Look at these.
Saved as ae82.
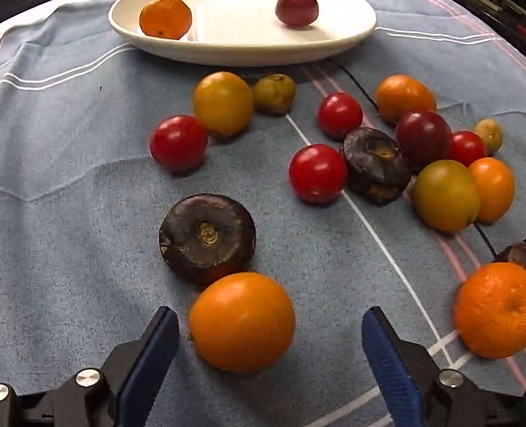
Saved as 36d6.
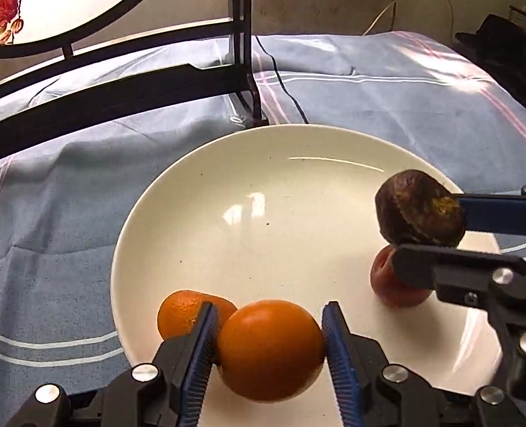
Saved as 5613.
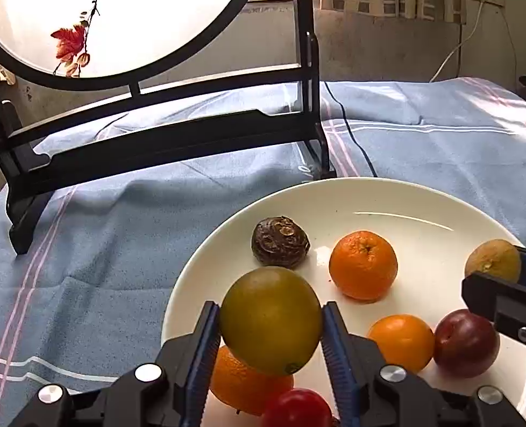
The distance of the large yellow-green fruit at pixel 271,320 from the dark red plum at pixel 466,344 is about 115mm.
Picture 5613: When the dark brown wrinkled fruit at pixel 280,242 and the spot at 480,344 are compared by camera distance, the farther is the dark brown wrinkled fruit at pixel 280,242.
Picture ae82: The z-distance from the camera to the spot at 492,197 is 157mm.
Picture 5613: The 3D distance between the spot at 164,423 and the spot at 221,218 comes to 246mm.
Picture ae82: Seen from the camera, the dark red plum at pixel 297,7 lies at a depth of 258mm.
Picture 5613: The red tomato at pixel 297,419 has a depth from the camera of 115mm.
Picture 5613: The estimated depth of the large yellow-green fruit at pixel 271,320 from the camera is 101mm.
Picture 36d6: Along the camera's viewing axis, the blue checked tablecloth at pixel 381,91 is 401mm out.
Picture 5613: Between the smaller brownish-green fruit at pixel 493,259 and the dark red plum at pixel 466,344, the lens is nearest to the smaller brownish-green fruit.
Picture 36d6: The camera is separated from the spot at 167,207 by 228mm.
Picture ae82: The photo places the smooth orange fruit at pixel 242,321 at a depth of 104mm.
